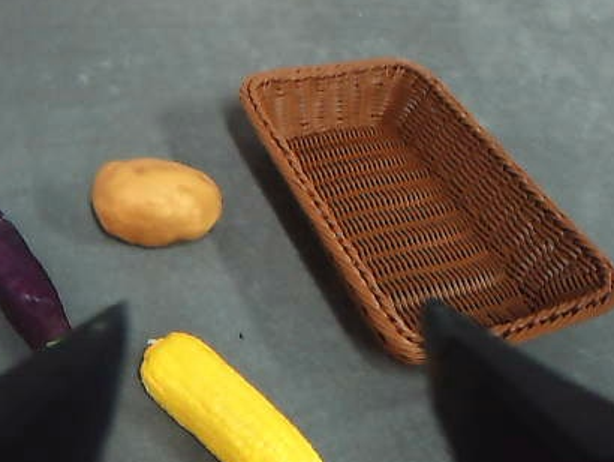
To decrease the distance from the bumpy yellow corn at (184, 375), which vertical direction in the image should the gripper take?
down
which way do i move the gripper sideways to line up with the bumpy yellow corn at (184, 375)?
left
